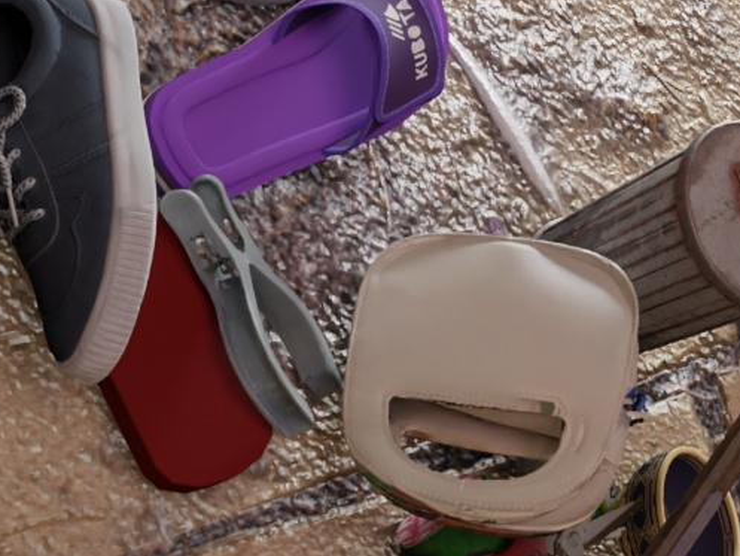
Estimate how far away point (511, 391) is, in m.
0.829
